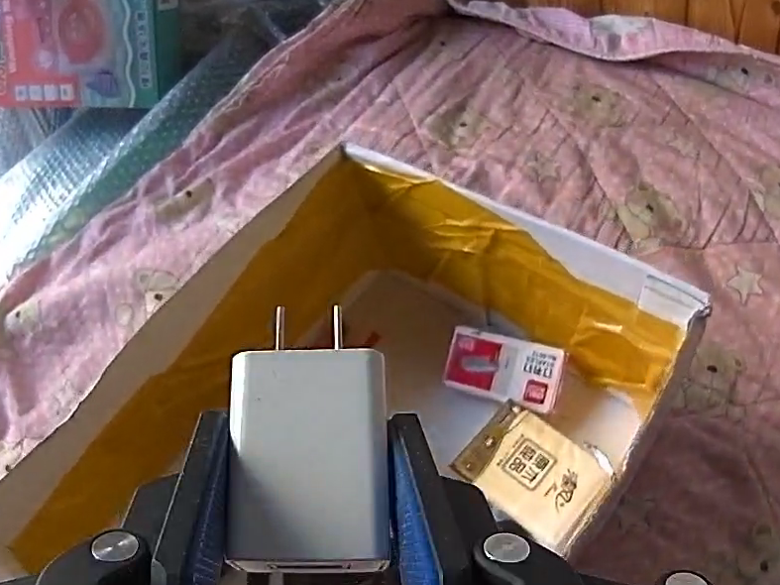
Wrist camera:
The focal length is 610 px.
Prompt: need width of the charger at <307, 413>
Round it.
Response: about 3 cm

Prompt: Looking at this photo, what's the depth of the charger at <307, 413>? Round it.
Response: about 11 cm

